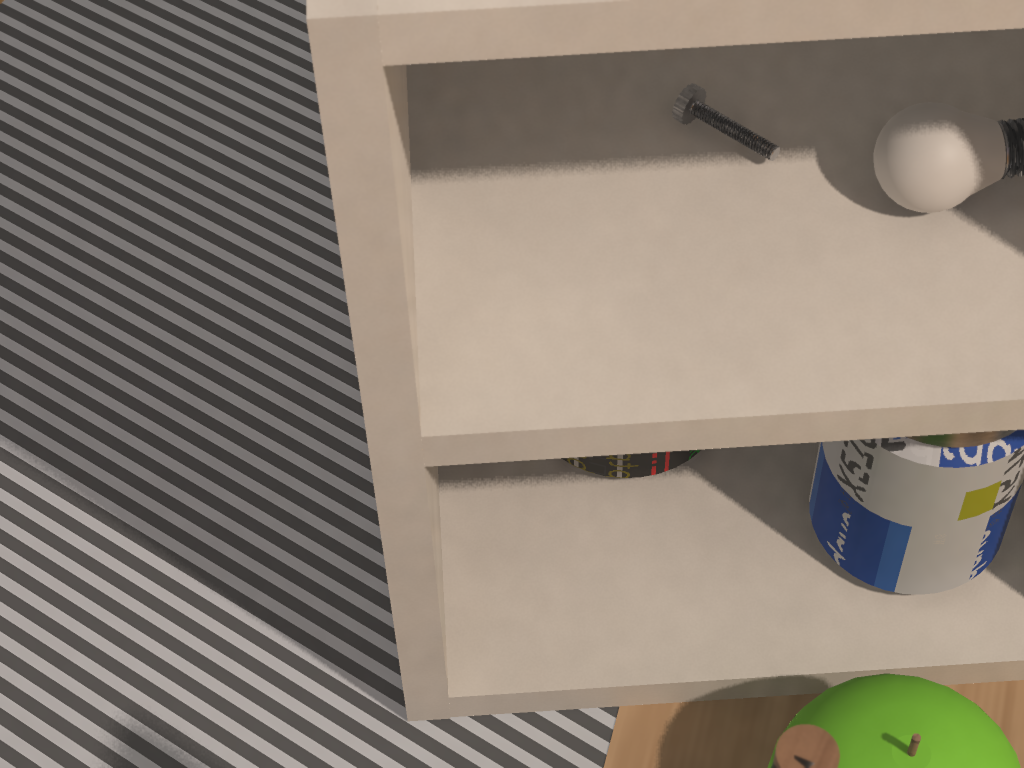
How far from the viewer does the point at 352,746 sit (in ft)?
2.135

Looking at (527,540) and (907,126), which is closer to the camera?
(907,126)

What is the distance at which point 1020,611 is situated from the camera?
0.658 metres

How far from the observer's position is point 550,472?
0.695 meters

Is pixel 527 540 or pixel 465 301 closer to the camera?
pixel 465 301

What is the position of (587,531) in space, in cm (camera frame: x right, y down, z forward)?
(2.6, 5.1, 68.0)

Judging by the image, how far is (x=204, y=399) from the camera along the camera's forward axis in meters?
0.735

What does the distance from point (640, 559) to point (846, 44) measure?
0.188 m

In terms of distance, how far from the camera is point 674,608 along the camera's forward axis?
0.662 m

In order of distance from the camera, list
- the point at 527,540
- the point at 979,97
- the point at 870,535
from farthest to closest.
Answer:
the point at 527,540
the point at 870,535
the point at 979,97

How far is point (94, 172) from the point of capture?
803mm

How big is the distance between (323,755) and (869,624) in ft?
0.614

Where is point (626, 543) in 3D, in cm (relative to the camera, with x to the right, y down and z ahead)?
(4.0, 5.5, 67.7)

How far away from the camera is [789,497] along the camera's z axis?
0.687m

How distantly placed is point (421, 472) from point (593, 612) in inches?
5.81

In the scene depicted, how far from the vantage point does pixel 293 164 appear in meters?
0.804

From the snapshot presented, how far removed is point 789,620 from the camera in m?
0.658

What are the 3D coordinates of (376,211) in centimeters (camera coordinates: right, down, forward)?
(-3.1, -3.9, 44.6)

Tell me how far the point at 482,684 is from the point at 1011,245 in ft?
0.736

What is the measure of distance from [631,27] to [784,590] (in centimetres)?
30.5

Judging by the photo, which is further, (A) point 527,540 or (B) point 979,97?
(A) point 527,540

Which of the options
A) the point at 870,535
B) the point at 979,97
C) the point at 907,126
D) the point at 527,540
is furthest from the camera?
the point at 527,540
